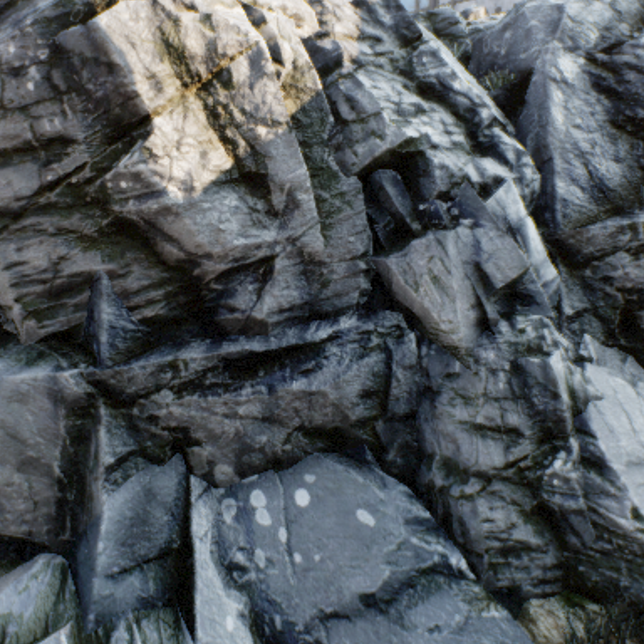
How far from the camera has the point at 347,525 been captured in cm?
643

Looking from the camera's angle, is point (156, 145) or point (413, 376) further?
point (413, 376)

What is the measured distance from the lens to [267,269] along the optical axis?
6.44 metres

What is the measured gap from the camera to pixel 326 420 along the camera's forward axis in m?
6.65

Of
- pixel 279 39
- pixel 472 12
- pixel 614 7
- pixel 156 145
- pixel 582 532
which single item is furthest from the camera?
pixel 472 12

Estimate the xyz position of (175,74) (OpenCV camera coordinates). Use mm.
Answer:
(-1675, -2818, 5683)

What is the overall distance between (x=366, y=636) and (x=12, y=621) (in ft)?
12.5

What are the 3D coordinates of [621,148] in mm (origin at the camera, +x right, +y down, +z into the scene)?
(4327, -2575, 7995)

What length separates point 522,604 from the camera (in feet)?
21.2

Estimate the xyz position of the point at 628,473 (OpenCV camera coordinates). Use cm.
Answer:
(332, 161, 647)

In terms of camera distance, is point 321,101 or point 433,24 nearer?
point 321,101

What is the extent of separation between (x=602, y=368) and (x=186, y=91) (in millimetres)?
6126

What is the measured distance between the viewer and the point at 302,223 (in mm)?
6400

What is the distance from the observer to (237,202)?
6133mm

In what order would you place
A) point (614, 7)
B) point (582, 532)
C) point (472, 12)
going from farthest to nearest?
point (472, 12), point (614, 7), point (582, 532)

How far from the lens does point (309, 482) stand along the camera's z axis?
6.70m

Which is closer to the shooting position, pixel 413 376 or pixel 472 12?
pixel 413 376

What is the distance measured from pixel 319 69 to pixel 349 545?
571cm

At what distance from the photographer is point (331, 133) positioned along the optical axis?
6.38 m

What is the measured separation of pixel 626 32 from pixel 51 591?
11198 mm

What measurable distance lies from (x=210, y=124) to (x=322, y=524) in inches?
188

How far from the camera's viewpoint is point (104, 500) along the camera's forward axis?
20.8 ft

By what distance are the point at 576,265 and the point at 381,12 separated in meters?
4.48
